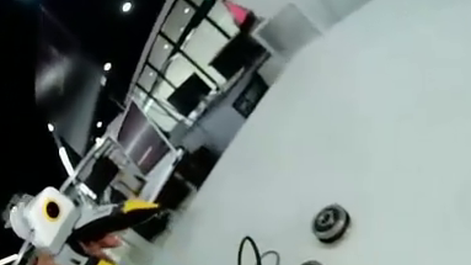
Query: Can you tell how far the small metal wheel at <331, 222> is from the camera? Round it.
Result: Its depth is about 10 inches.
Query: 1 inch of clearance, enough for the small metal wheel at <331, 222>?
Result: No.
